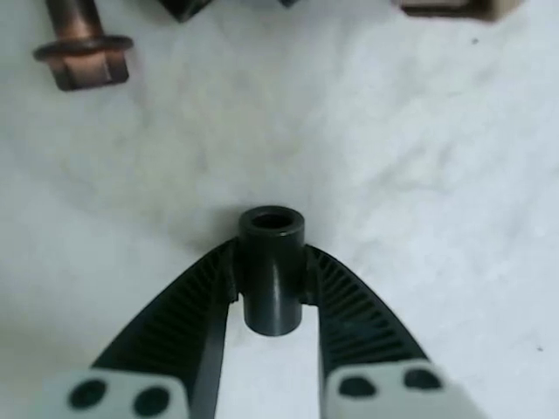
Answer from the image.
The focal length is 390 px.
**Is the black sleeve at 272,229 further away from the camera than point 301,353?**
No.

**I'd like the distance from the camera to point 232,123. Report lengths in cm. Roughly is fine.**
Around 12 cm.

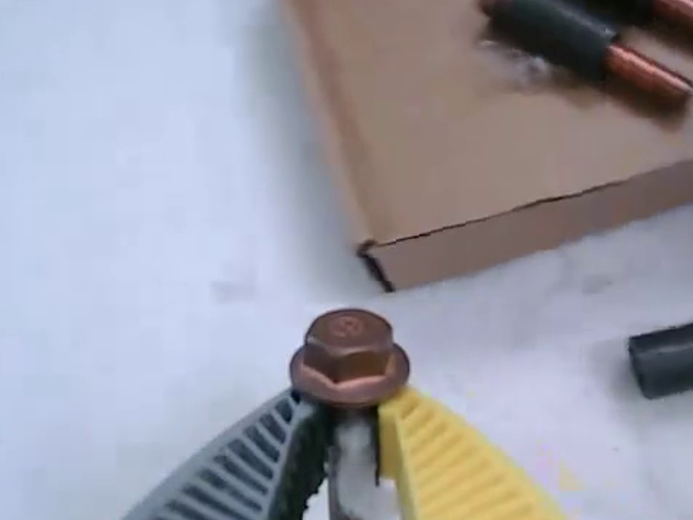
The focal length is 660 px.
**Is point 651,222 further away from the camera than the copper bolt at 351,357?**
Yes.

**I'd like the distance from the camera to point 176,171. Report lengths in cm. Roughly is fine.**
Around 26 cm.

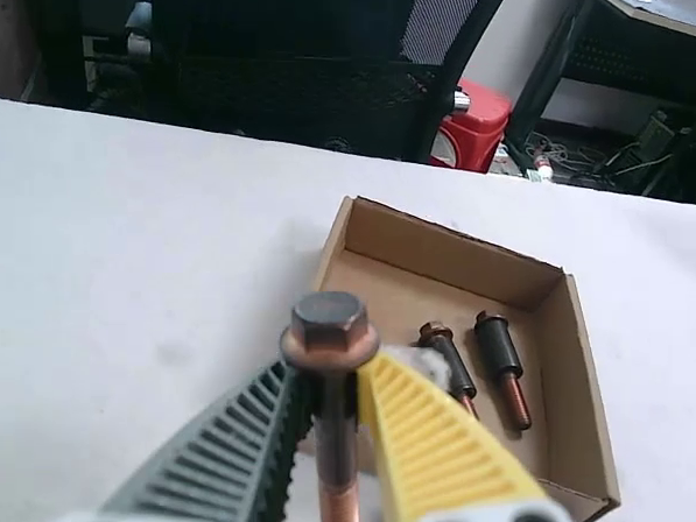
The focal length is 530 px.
**Is the copper bolt at 330,406 further away from the camera than point 655,78?**
No.

**I'd like the distance from the camera to point 424,393. Report lengths in cm. Roughly is fine.**
Around 11 cm.

